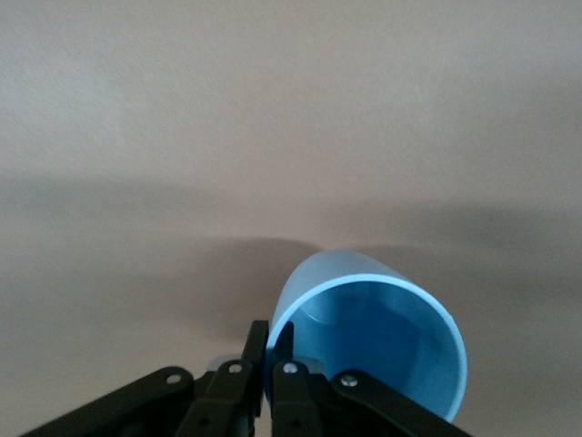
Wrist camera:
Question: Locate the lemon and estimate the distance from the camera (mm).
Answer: The camera can't see the lemon from here.

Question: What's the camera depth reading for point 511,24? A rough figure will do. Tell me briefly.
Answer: The distance from the camera to point 511,24 is 237 millimetres.

